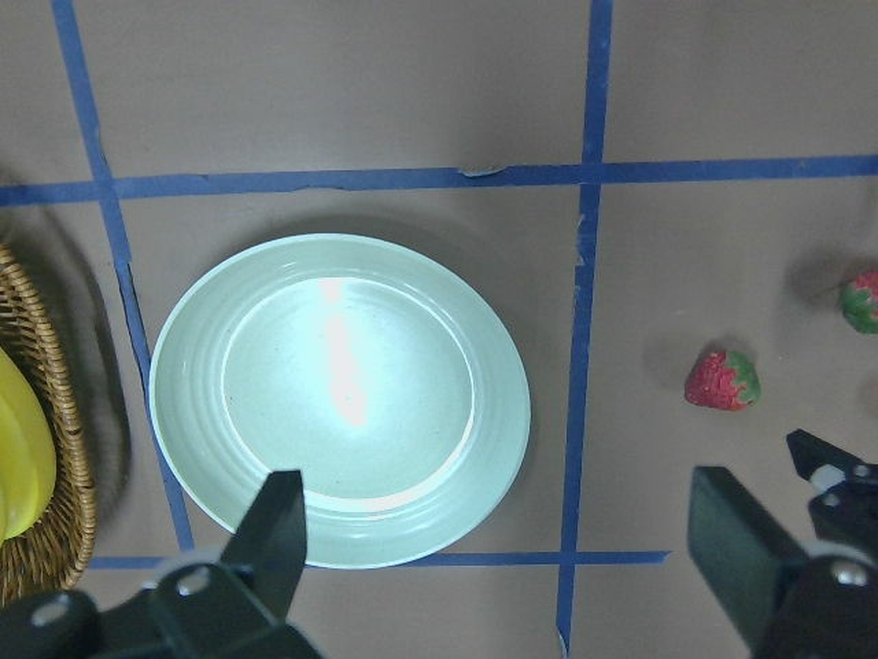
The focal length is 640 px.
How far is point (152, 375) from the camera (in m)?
0.321
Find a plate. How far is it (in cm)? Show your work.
Location: (336, 357)
Edge pixels: (164, 324), (517, 473)
Apparent size = √((517 - 164)² + (473 - 324)²) = 383 px
Physical size ≈ 19.5 cm
Depth = focal length · physical size / apparent size = 640 · 19.5 / 383 = 32.6 cm
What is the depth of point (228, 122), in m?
0.300
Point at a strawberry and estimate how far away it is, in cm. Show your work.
Location: (720, 383)
Edge pixels: (722, 352), (722, 409)
Apparent size = 409 - 352 = 57 px
Physical size ≈ 2.9 cm
Depth = focal length · physical size / apparent size = 640 · 2.9 / 57 = 32.6 cm
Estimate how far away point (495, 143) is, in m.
0.302
